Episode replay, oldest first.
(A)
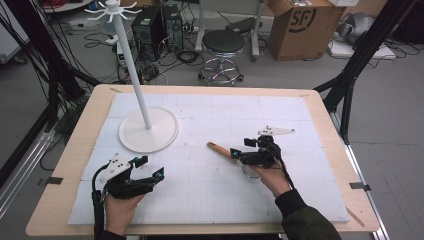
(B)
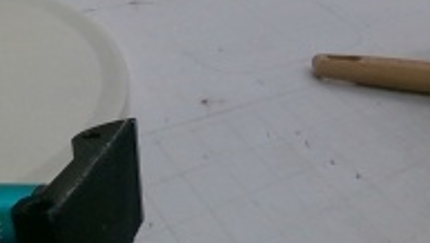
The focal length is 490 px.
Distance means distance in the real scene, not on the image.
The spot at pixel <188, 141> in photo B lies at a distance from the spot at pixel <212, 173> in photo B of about 2.3 centimetres.
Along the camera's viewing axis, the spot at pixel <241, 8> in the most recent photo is 36.8 centimetres out.
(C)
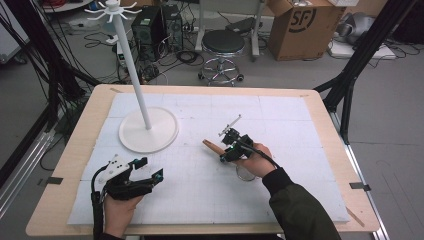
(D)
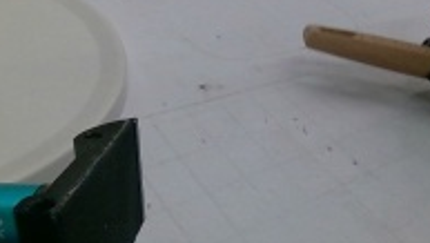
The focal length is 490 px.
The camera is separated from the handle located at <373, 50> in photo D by 28.2 centimetres.
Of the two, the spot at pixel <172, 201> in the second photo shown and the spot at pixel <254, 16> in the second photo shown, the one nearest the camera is the spot at pixel <172, 201> in the second photo shown.
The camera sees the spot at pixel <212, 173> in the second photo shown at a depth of 22.3 centimetres.
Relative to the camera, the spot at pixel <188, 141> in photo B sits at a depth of 23.8 centimetres.
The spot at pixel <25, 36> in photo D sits 25.8 centimetres from the camera.
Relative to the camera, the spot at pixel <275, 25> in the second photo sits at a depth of 35.4 centimetres.
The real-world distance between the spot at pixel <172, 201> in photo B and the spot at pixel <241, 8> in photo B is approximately 20.5 centimetres.
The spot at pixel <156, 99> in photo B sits 26.1 centimetres from the camera.
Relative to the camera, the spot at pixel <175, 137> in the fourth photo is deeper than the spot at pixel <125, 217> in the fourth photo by 13.5 centimetres.
